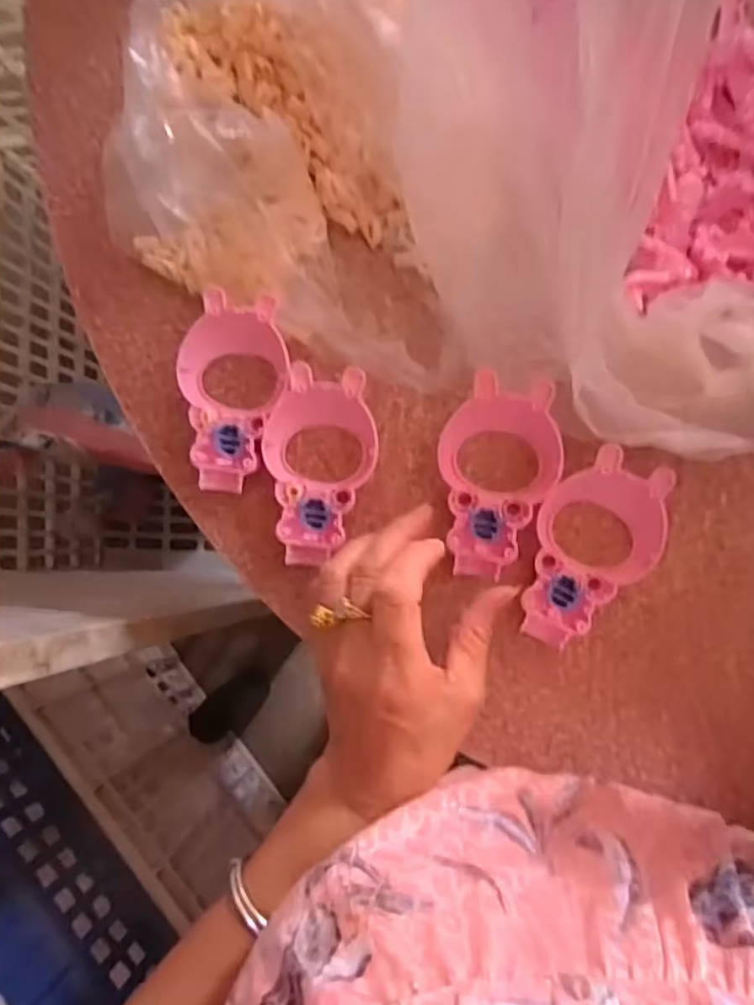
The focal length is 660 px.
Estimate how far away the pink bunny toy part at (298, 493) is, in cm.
35.3
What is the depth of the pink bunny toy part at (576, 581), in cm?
34.1
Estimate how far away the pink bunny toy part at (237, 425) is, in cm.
35.7
